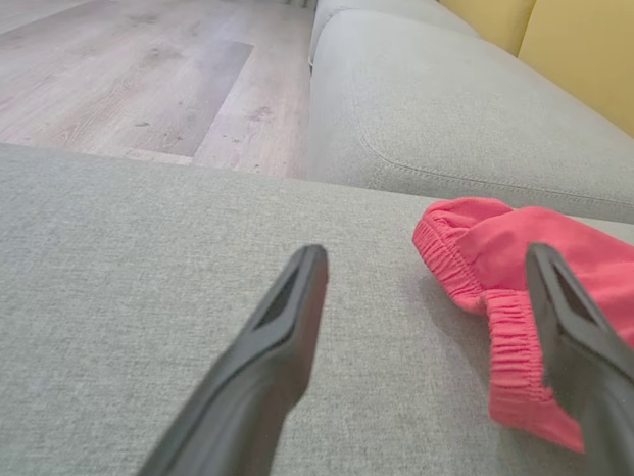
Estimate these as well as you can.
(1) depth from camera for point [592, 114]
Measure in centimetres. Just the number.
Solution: 86.7
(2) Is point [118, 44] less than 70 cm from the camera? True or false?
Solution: False.
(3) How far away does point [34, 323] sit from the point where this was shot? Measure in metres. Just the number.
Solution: 0.226
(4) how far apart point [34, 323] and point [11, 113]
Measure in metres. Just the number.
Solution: 1.222
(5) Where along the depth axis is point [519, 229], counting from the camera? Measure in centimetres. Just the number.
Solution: 22.6
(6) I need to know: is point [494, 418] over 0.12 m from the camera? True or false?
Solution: True.
